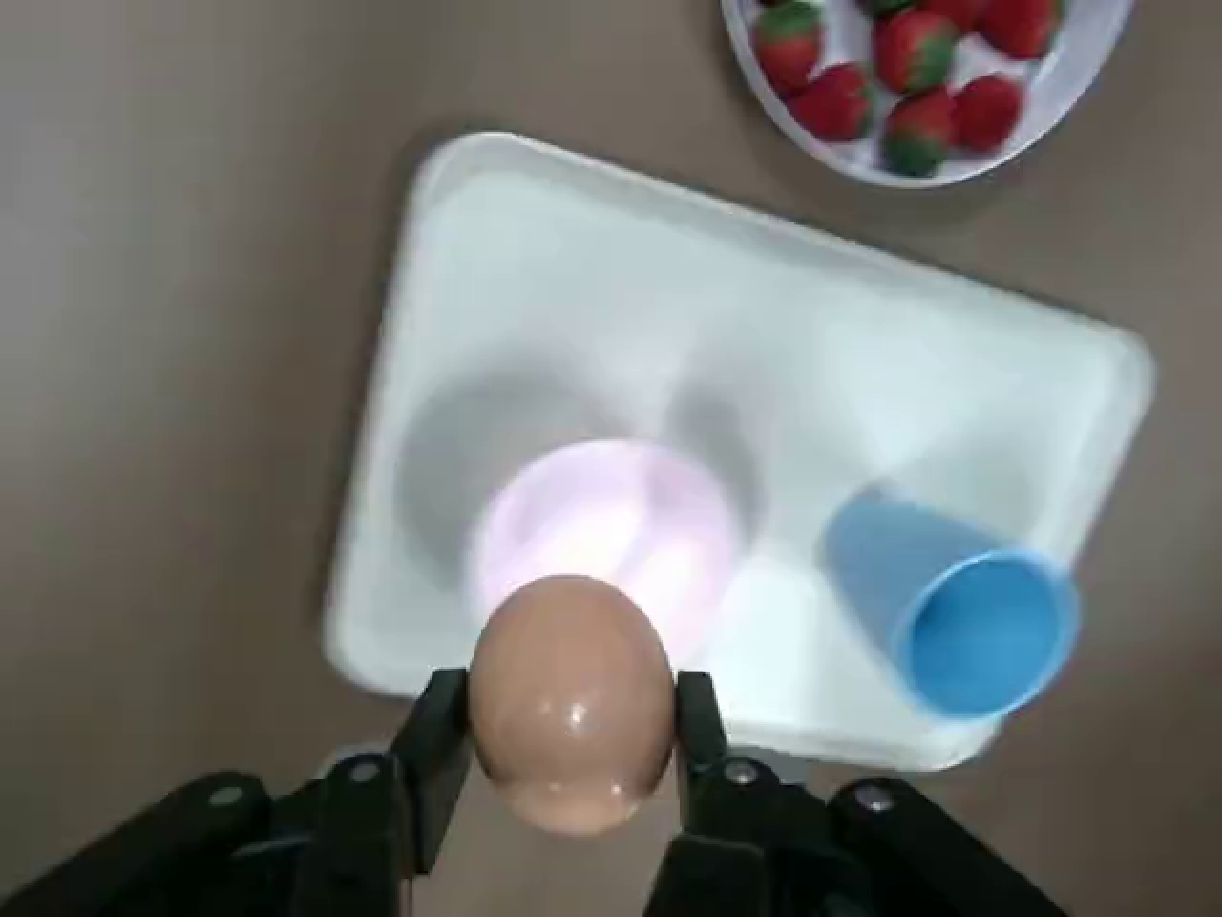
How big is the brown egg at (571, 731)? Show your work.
True size: about 4.6 cm
Edge pixels: (571, 577), (571, 833)
Size in pixels = 833 - 577 = 256 px
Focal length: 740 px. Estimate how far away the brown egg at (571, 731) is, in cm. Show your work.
Depth = focal length * true size / size in pixels = 740 * 4.6 / 256 = 13.3 cm
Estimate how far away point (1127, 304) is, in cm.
38.3
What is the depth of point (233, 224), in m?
0.310
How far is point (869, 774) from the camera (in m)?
0.441
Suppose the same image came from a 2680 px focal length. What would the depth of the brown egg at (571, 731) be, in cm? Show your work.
Depth = focal length * true size / size in pixels = 2680 * 4.6 / 256 = 48.2 cm
